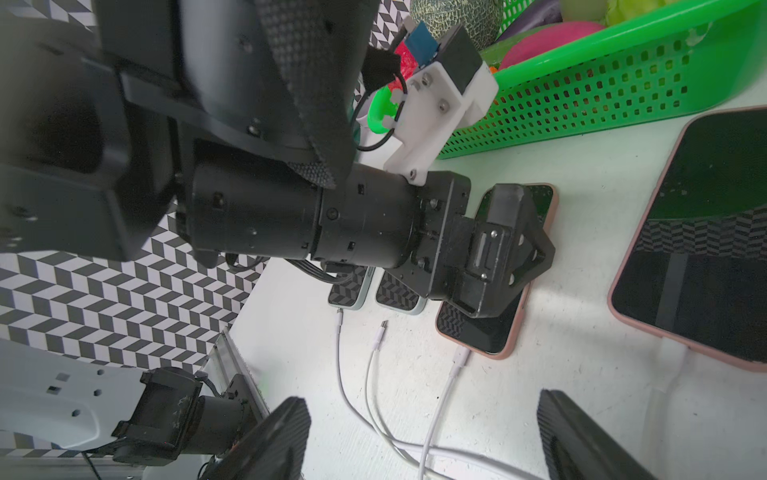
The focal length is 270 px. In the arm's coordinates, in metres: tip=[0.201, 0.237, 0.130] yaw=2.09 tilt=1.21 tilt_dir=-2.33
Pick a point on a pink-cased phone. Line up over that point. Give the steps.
Pink-cased phone: at (643, 325)
Spot straight below the gripper: (519, 431)
Error right in the image: about 0.085 m
Error up in the image: about 0.045 m
Image right, in the arm's axes = (cos(yaw), sin(yaw)) = (cos(2.09), sin(2.09)) = (-0.496, 0.868)
Image up, in the arm's axes = (-sin(yaw), cos(yaw)) = (-0.868, -0.496)
Move = error right * image right + error up * image up = 0.085 * (-0.496, 0.868) + 0.045 * (-0.868, -0.496) = (-0.081, 0.051) m
New position = tip + move = (0.201, 0.237) + (-0.081, 0.051) = (0.120, 0.288) m
Distance to move = sqrt((-0.081)^2 + 0.051^2) = 0.096 m
Lined up already (within 0.02 m)? 0.096 >= 0.02, so no
